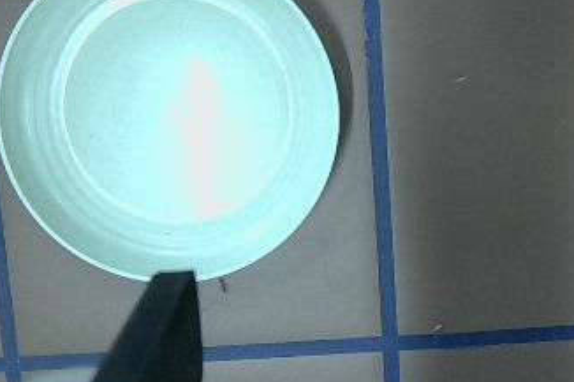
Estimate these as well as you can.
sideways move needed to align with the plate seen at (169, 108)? 0.147 metres to the left
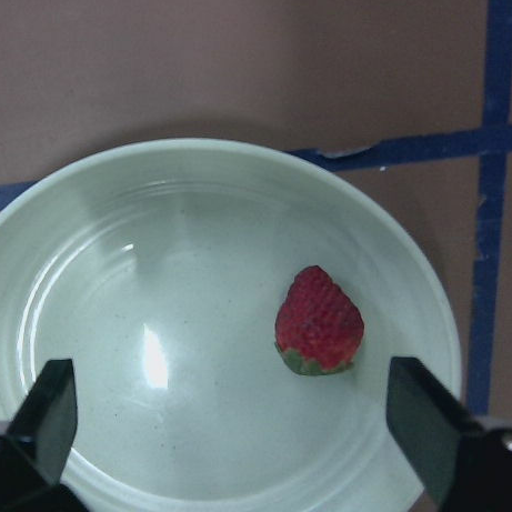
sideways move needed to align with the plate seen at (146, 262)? 0.031 metres to the left
